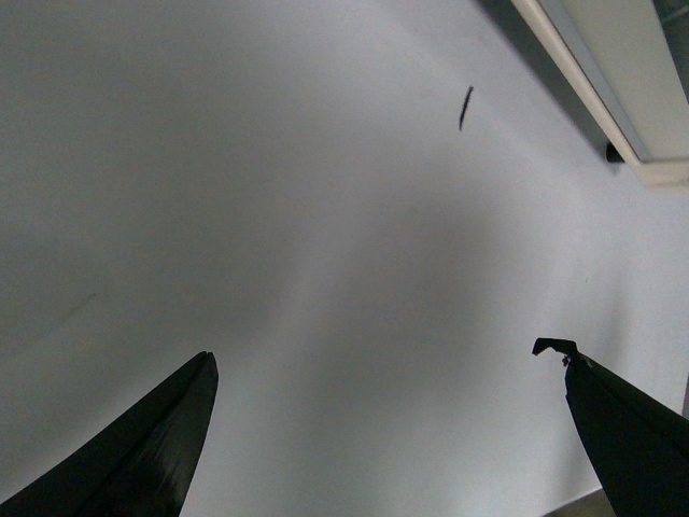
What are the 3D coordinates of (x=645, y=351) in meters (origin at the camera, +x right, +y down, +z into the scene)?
(0.322, 0.093, 0.454)

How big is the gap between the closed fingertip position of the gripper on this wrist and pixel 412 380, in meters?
0.096

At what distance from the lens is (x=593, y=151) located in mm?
303

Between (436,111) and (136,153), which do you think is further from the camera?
(436,111)

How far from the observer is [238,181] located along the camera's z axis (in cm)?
12.6

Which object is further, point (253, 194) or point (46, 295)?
point (253, 194)

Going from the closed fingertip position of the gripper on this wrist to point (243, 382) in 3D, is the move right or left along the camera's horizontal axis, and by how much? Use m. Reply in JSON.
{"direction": "left", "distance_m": 0.040}

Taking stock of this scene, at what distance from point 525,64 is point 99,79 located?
20.9 cm

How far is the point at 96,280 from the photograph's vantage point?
105mm

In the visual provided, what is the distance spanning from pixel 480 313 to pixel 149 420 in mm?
181

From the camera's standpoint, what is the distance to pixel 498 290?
0.232 metres

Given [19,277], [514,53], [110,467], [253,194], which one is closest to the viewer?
[110,467]

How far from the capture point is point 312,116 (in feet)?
0.461

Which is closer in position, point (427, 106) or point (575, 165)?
point (427, 106)

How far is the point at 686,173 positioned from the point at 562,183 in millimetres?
76

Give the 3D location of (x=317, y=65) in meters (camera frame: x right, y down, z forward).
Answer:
(-0.009, -0.065, 0.140)

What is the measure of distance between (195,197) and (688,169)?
0.293 meters

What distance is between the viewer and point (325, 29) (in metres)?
0.140

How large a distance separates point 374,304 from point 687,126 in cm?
19.7

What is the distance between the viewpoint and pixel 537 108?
0.242 m

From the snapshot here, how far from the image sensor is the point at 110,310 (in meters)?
0.108

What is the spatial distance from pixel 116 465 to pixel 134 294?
55mm

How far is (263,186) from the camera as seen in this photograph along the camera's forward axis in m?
0.131

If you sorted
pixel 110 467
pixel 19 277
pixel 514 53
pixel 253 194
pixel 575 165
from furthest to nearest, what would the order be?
pixel 575 165 > pixel 514 53 > pixel 253 194 > pixel 19 277 > pixel 110 467

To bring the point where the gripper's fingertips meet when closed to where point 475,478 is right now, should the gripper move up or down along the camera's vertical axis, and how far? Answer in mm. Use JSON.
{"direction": "down", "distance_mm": 98}

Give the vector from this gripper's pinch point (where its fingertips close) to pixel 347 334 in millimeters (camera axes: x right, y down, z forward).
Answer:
(-8, 5, 59)

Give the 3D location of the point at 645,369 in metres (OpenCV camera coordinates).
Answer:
(0.327, 0.114, 0.462)
